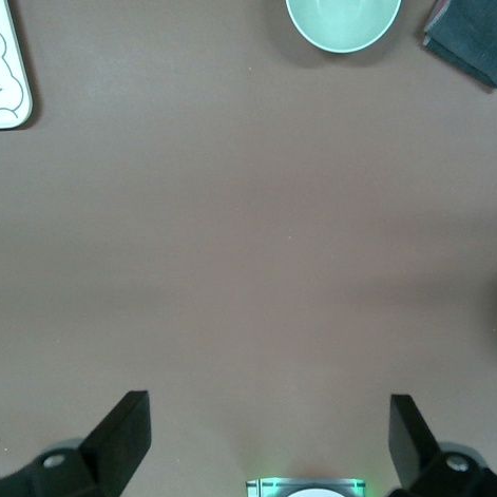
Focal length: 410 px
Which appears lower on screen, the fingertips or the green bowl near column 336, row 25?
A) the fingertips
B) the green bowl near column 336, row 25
A)

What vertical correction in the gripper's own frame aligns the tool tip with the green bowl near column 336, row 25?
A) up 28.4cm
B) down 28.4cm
A)

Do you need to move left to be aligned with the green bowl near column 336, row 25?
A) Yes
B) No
B)

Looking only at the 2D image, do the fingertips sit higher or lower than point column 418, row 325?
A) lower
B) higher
A)

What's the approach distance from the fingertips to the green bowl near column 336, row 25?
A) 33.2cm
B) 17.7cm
A)

